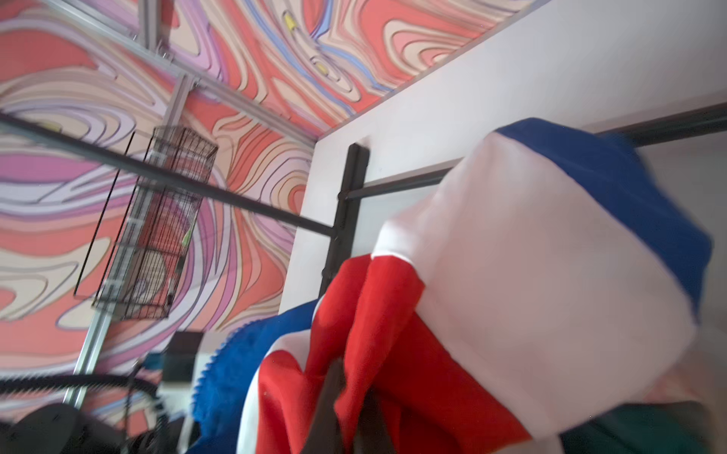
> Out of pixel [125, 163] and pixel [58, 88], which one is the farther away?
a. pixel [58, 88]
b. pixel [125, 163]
a
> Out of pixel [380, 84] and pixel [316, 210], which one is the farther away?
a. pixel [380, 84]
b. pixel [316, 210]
b
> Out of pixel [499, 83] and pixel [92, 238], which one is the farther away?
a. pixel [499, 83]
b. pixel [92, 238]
b
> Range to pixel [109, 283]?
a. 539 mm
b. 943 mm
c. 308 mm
a
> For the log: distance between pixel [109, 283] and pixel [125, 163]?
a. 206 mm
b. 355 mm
b
